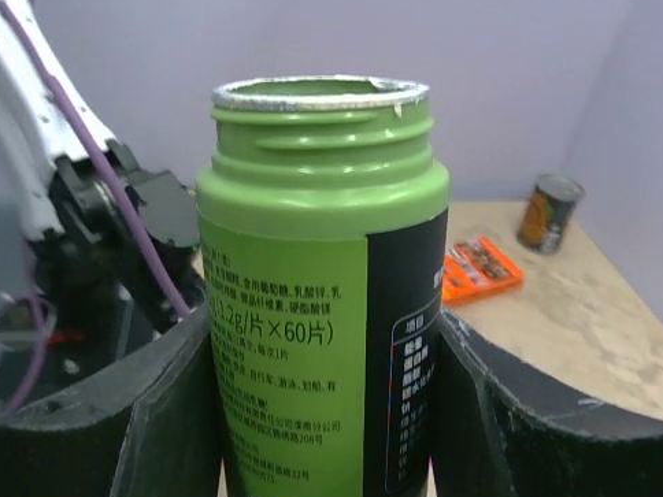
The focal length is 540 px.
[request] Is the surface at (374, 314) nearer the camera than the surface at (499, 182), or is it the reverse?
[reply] the surface at (374, 314)
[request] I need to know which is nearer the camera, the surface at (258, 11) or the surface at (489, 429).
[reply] the surface at (489, 429)
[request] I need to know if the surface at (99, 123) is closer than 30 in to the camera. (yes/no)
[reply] yes
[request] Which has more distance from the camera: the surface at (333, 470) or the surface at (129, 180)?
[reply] the surface at (129, 180)
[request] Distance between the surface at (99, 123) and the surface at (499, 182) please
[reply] 29.1 in
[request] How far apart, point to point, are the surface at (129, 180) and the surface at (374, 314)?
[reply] 15.6 in
